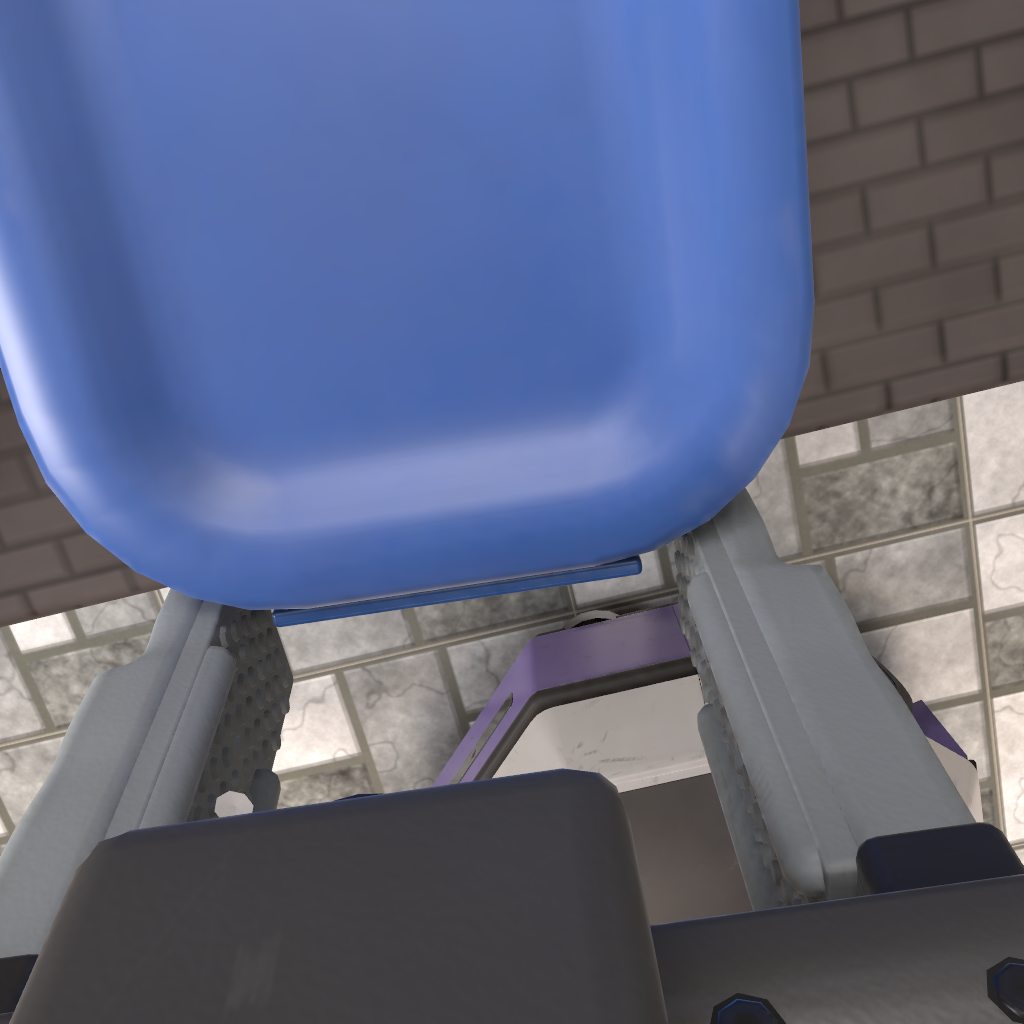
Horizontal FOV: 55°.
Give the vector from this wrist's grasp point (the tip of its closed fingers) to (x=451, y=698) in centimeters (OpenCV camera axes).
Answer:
(-5.7, 18.3, 86.3)

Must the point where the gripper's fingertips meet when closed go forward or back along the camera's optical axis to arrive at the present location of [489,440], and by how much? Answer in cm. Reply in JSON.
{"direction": "back", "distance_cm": 3.4}

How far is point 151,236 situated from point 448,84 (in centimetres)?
3.9

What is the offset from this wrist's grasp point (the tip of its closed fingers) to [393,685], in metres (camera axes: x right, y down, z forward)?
(-0.116, 0.168, 0.857)

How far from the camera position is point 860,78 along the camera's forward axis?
170mm

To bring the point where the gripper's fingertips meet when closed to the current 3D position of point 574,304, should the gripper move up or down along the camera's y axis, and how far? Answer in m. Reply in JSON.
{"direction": "up", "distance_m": 0.036}

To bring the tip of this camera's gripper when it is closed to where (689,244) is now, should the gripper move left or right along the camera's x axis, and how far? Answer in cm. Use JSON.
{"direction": "right", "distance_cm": 2.7}

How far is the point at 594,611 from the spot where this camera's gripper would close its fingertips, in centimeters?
80.6

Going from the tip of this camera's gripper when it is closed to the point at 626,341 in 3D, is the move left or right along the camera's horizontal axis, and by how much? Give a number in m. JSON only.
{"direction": "right", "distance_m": 0.020}

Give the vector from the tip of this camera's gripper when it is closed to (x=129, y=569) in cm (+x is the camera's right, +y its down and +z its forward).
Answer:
(-7.1, 0.0, 3.9)

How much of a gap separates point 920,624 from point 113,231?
3.317 feet

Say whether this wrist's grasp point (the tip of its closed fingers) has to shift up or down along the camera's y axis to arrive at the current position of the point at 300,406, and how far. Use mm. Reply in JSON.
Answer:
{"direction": "up", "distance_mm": 24}

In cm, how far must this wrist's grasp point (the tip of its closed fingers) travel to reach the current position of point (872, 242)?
9.6

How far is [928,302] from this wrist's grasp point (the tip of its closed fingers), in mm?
101

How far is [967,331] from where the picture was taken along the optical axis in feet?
0.604

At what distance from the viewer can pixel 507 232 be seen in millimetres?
116

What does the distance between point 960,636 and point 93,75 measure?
1.045 m

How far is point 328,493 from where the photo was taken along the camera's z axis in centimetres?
12.4

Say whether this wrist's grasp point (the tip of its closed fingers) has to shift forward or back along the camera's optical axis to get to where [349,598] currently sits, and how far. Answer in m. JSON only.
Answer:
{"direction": "back", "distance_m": 0.031}

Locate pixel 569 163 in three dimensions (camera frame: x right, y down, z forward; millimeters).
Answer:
(7, -40, 113)
